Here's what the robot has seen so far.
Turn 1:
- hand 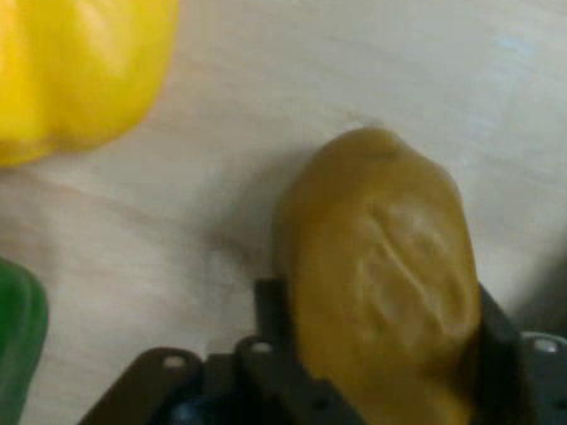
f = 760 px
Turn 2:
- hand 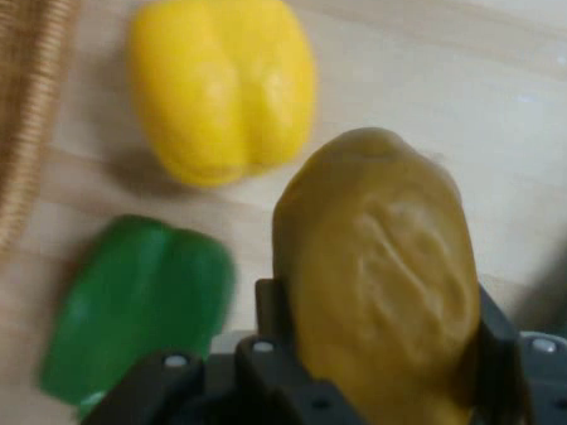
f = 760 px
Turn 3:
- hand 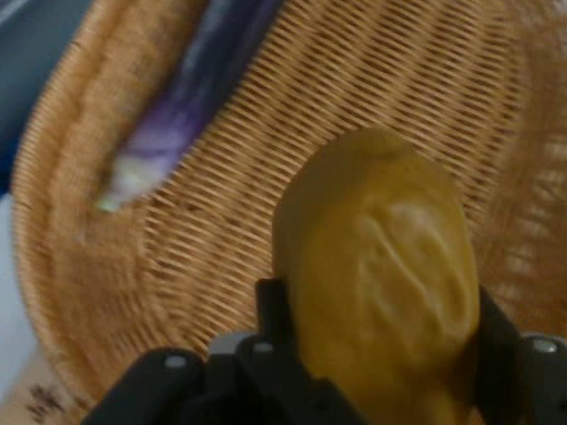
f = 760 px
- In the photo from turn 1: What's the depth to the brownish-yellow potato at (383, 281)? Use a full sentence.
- The photo places the brownish-yellow potato at (383, 281) at a depth of 156 millimeters.
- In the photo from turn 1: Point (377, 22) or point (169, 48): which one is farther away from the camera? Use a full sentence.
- Of the two, point (377, 22) and point (169, 48), the farther is point (377, 22).
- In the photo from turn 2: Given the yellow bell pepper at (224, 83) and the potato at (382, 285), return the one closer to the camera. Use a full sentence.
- Of the two, the yellow bell pepper at (224, 83) and the potato at (382, 285), the one nearest the camera is the potato.
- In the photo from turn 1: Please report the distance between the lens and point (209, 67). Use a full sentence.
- The camera sees point (209, 67) at a depth of 220 millimeters.
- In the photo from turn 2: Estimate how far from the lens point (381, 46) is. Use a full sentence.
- The estimated depth of point (381, 46) from the camera is 348 millimeters.
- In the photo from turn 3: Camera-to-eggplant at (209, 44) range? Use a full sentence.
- The distance between the lens and the eggplant at (209, 44) is 407 millimeters.
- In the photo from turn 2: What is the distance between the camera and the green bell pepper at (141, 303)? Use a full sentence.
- From where the picture was taken, the green bell pepper at (141, 303) is about 284 millimeters away.
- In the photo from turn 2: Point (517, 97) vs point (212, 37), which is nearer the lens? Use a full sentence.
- Between point (517, 97) and point (212, 37), the one that comes first in depth is point (212, 37).
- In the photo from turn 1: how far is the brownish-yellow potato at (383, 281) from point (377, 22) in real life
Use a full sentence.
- The segment joining point (377, 22) and the brownish-yellow potato at (383, 281) has a length of 99 millimeters.
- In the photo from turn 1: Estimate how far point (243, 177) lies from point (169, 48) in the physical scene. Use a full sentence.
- Point (169, 48) and point (243, 177) are 55 millimeters apart.
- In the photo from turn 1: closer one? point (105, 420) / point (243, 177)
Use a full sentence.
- Of point (105, 420) and point (243, 177), the lower depth value goes to point (105, 420).
